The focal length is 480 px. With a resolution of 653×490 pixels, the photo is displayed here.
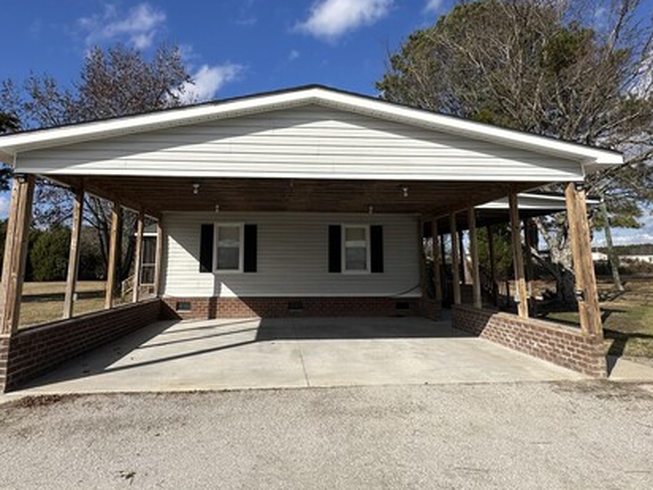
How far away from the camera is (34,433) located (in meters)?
4.17

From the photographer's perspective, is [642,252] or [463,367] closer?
[463,367]

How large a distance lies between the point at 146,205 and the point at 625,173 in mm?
14665

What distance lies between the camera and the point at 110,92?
1904 cm

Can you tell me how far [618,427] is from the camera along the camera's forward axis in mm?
4505

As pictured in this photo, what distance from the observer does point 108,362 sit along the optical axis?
6759 mm

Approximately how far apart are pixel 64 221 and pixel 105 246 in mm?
2257

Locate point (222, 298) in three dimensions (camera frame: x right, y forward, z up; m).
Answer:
(-2.49, 11.63, -1.23)

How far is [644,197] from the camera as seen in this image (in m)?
18.3

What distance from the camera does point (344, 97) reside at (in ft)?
20.1

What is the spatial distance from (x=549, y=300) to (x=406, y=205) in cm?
761

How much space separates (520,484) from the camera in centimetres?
342

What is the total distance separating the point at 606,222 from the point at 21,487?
842 inches

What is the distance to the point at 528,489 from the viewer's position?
3.35 metres

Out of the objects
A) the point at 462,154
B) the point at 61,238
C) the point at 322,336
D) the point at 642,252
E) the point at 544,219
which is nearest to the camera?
the point at 462,154

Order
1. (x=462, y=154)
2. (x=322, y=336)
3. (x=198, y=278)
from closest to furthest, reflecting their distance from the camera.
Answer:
1. (x=462, y=154)
2. (x=322, y=336)
3. (x=198, y=278)

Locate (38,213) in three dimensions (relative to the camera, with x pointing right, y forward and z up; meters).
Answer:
(-11.36, 18.49, 1.29)

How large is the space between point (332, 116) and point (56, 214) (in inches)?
650

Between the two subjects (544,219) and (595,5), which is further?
(544,219)

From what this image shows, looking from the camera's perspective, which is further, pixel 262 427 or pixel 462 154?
pixel 462 154

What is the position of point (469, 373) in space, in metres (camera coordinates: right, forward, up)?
(1.78, 6.37, -1.57)

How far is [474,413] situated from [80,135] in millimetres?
5283

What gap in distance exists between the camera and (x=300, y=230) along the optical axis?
11.8 m
